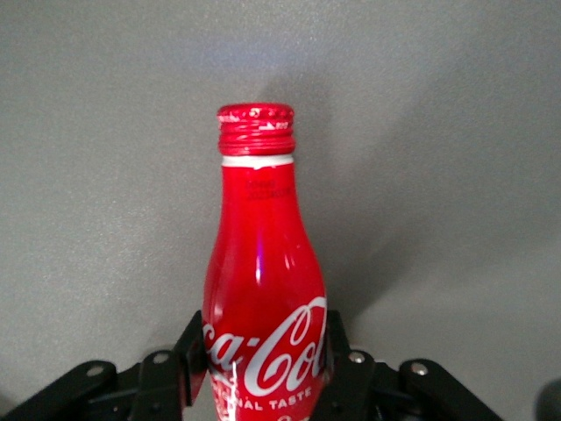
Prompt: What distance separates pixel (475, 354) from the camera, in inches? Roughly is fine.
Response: 7 in

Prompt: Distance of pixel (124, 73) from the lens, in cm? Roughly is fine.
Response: 14 cm

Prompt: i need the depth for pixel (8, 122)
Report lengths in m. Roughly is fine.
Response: 0.15 m

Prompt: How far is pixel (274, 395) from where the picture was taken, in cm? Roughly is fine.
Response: 12 cm

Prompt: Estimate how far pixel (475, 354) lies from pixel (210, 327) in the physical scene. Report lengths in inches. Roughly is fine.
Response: 5 in

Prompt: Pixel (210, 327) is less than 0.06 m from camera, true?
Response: no

